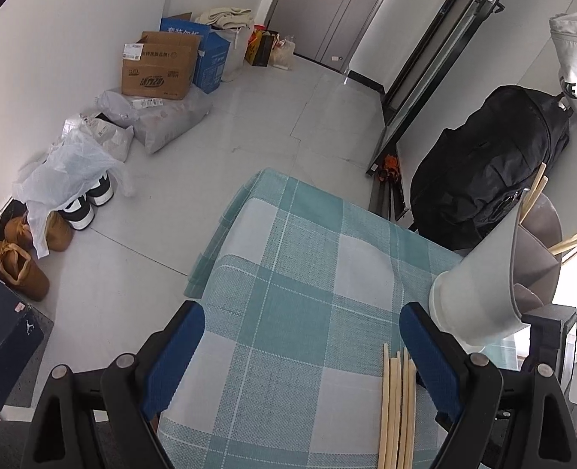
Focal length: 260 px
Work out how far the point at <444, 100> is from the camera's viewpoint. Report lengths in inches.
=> 36.0
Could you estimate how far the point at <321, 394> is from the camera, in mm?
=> 181
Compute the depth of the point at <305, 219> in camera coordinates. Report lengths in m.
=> 0.282
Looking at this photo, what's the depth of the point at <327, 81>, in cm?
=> 176.4
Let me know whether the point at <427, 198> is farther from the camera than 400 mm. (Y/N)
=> Y
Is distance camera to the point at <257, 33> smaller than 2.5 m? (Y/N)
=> Y
